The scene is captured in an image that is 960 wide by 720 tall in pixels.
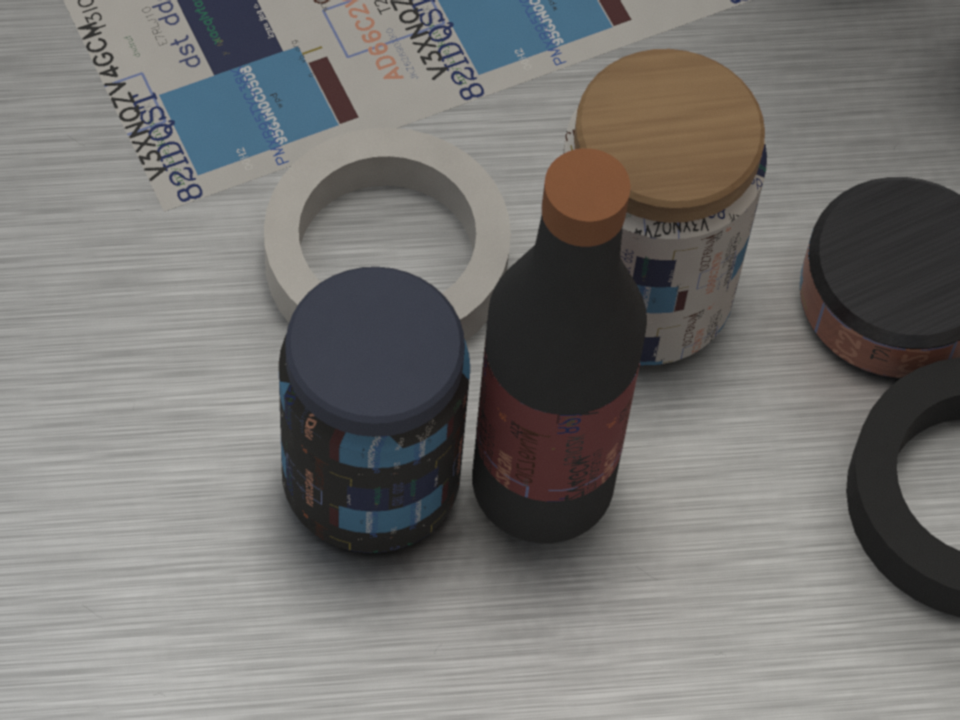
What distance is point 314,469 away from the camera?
1.126m

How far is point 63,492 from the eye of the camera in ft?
3.901

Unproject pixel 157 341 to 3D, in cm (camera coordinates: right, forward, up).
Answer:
(-13.7, 122.5, 0.8)

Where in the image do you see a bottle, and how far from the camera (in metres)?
(561, 360), 1.059 metres

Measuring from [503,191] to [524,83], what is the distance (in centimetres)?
5.8

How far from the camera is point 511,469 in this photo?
1139 mm

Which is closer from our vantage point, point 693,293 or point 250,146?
point 693,293

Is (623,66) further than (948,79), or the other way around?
(948,79)

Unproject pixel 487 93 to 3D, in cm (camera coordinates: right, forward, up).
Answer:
(0.3, 129.3, 12.0)

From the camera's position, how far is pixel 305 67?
1.296 meters

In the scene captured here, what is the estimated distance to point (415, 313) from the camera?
1.103 m

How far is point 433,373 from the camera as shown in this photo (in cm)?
109.0

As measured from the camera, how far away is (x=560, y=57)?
1.305 metres

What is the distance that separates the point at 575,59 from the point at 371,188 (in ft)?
0.380

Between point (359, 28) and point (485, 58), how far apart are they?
5.9cm

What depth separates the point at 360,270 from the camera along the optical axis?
111.1cm

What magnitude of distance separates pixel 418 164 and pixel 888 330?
215 mm

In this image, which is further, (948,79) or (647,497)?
(948,79)
